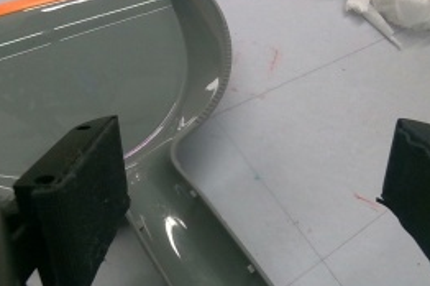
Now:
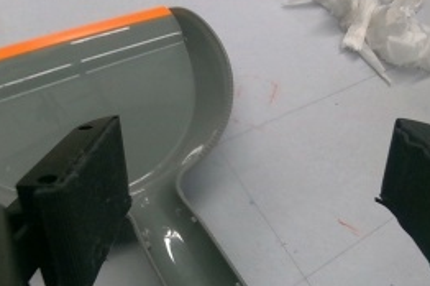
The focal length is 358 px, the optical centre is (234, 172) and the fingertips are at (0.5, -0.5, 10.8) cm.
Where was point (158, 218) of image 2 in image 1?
[152, 196]
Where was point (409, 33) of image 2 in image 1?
out of view
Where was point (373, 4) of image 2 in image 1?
out of view
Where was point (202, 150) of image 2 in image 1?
[197, 120]
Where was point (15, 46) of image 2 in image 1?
out of view
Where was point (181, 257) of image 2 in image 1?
[180, 239]
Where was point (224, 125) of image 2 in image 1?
[220, 96]
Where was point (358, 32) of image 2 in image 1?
out of view
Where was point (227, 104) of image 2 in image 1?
[224, 74]
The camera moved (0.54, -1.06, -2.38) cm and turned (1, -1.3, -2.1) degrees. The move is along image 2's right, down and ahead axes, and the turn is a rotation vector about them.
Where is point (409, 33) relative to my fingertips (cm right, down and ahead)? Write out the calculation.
Match in image 1: out of view, so can't triangulate
Estimated depth ≈ 25.4 cm
Right of the camera ≈ 12.5 cm
Down from the camera ≈ -10.0 cm
From the fingertips = (right, down, depth) − fingertips = (12.5, -10.0, 25.4) − (0.5, -0.5, 10.8) = (12.0, -9.5, 14.6) cm
Would closing now pinch that exact spot? no
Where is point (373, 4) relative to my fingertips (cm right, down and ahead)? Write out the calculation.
Match in image 1: out of view, so can't triangulate
Estimated depth ≈ 26.9 cm
Right of the camera ≈ 10.5 cm
Down from the camera ≈ -12.8 cm
From the fingertips = (right, down, depth) − fingertips = (10.5, -12.8, 26.9) − (0.5, -0.5, 10.8) = (10.0, -12.3, 16.1) cm
Would closing now pinch that exact spot? no
